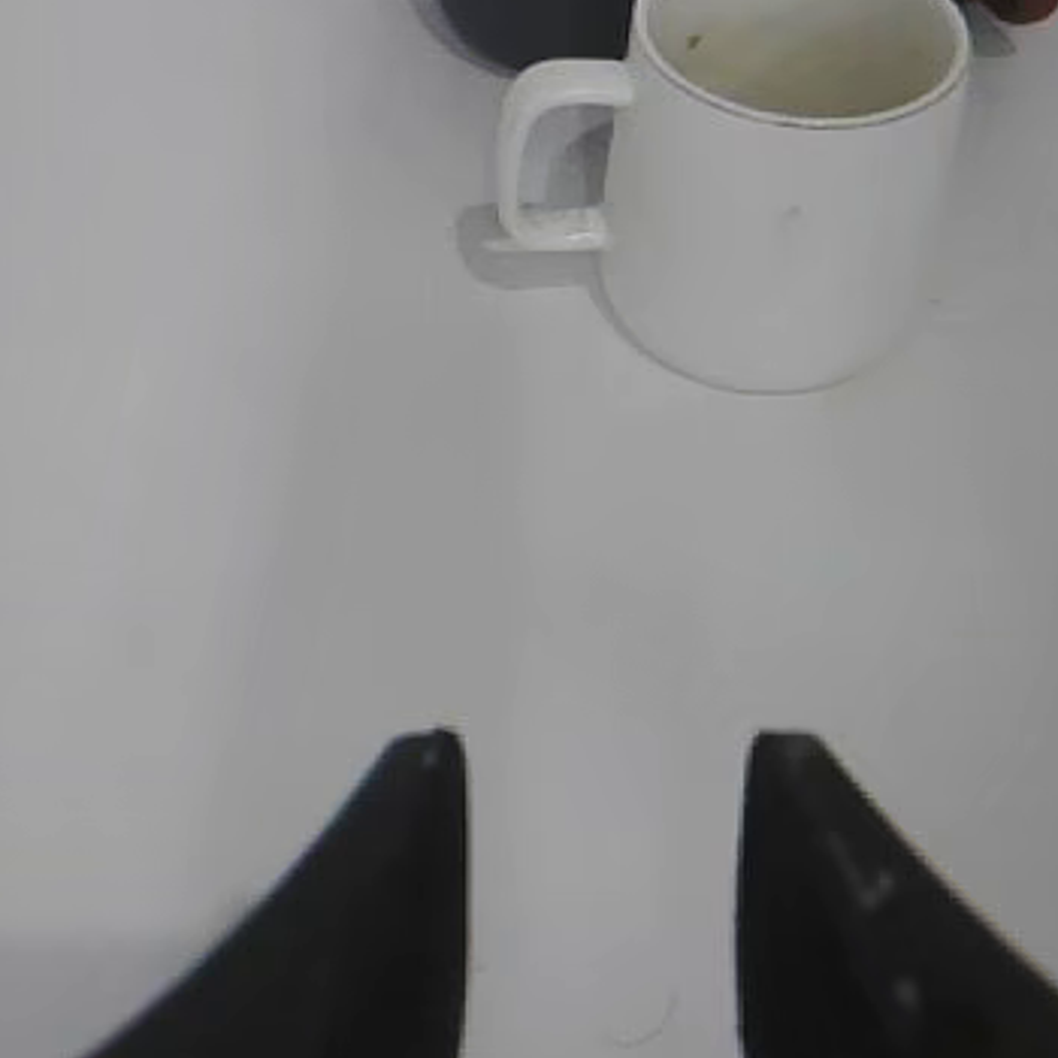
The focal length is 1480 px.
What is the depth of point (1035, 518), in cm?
36.9
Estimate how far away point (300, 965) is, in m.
0.08
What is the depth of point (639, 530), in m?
0.36
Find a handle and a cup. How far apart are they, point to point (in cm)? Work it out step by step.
Handle: at (548, 86), depth: about 36.5 cm
Cup: at (817, 252), depth: about 36.0 cm
Gap in the image plane: about 7.7 cm
Depth gap = 36.5 - 36.0 = 0.5 cm
Straight-line distance = sqrt(gap in the image plane^2 + depth gap^2) = sqrt(7.7^2 + 0.5^2) = 7.7 cm
